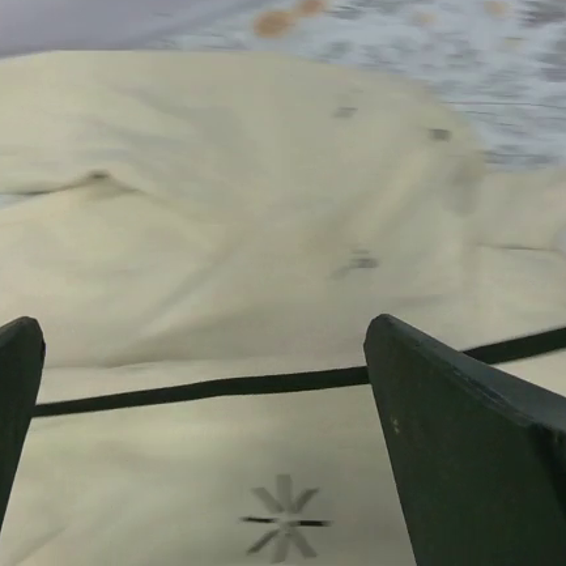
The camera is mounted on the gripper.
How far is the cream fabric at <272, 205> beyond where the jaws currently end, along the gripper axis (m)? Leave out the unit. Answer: 0.217
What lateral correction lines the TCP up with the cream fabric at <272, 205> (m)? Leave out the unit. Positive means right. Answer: 0.049
